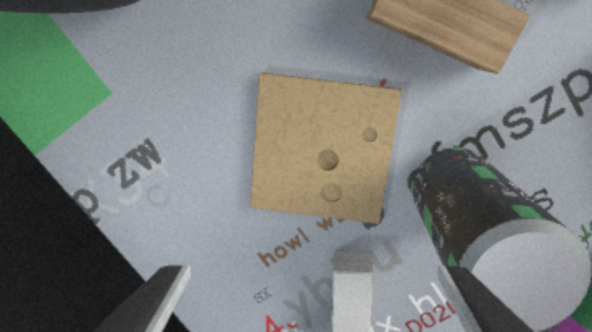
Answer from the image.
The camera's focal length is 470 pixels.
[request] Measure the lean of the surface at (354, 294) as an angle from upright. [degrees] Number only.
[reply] 90
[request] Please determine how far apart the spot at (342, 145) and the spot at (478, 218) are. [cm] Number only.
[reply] 12
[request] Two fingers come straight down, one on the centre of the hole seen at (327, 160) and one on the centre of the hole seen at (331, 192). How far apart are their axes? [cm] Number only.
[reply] 2
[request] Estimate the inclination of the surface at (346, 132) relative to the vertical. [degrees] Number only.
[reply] 90
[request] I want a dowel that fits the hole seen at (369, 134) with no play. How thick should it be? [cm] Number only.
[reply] 1
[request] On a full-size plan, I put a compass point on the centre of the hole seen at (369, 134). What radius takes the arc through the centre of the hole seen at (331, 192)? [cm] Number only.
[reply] 5
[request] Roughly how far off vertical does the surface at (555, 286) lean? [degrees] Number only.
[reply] 90
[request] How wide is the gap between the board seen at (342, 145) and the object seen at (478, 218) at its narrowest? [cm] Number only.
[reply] 2
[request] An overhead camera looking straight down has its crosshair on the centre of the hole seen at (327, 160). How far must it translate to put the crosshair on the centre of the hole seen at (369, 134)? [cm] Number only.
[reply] 3
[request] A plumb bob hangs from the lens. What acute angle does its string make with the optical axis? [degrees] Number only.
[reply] 16
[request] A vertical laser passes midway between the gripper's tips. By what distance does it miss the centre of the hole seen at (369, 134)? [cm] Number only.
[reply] 3
